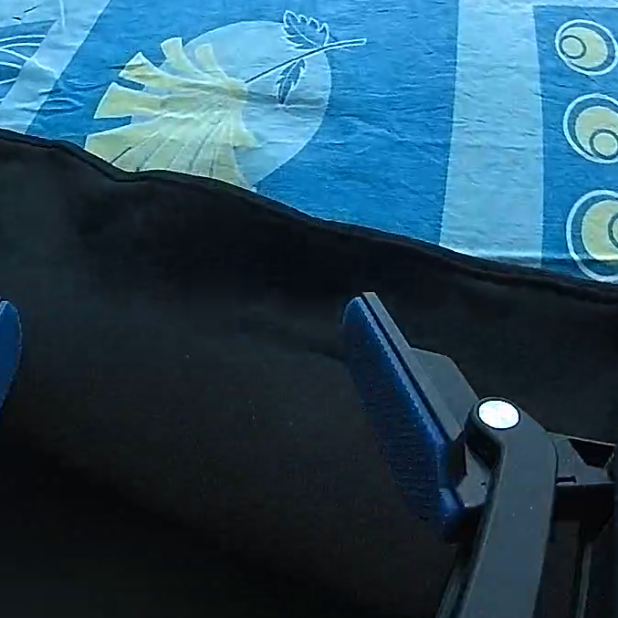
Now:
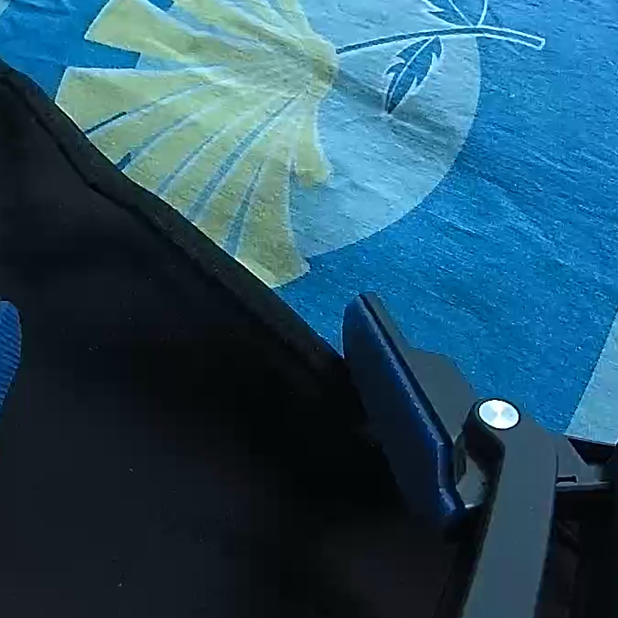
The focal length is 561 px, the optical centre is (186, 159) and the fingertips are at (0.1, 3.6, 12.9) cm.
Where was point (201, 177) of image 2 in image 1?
[184, 163]
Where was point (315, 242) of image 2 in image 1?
[256, 175]
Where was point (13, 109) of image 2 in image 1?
[59, 156]
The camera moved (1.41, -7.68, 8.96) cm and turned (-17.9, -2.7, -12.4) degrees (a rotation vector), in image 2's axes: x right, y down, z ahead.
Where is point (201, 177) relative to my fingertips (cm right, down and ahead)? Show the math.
Same point in image 1: (184, 163)
Lens distortion: small
Without the rotation = (184, 163) rotated by (17.9, 2.7, 12.4) degrees = (230, -14)
Parallax in y = -14 - 177 = -191 px
Pixels from centre = -14 - 159 = -173 px
Depth = (focal length · move down - pixels from centre · move ahead) / parallax = (561 · (-7.68) - (-173) · 8.96) / (-191) = (-4308.48 - (-1550.08)) / (-191) = -2758.4 / (-191) = 14.4 cm
Right of the camera = (x - centre x) · depth / focal length = (201 - 186) · 14.4 / 561 = 0.4 cm
Down from the camera = (y - centre y) · depth / focal length = (177 - 159) · 14.4 / 561 = 0.5 cm
Offset = (right, down, depth) - fingertips = (0.4, 0.5, 14.4) - (0.1, 3.6, 12.9) = (0.3, -3.1, 1.5) cm
Between the fingers? no
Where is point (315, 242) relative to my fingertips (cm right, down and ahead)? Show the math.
Same point in image 1: (256, 175)
Lens distortion: small
Without the rotation = (256, 175) rotated by (17.9, 2.7, 12.4) degrees = (300, 15)
Parallax in y = 15 - 242 = -227 px
Pixels from centre = 15 - 159 = -144 px
Depth = (focal length · move down - pixels from centre · move ahead) / parallax = (561 · (-7.68) - (-144) · 8.96) / (-227) = (-4308.48 - (-1290.24)) / (-227) = -3018.24 / (-227) = 13.3 cm
Right of the camera = (x - centre x) · depth / focal length = (315 - 186) · 13.3 / 561 = 3.1 cm
Down from the camera = (y - centre y) · depth / focal length = (242 - 159) · 13.3 / 561 = 2.0 cm
Offset = (right, down, depth) - fingertips = (3.1, 2.0, 13.3) - (0.1, 3.6, 12.9) = (3.0, -1.6, 0.4) cm
Between the fingers? maybe
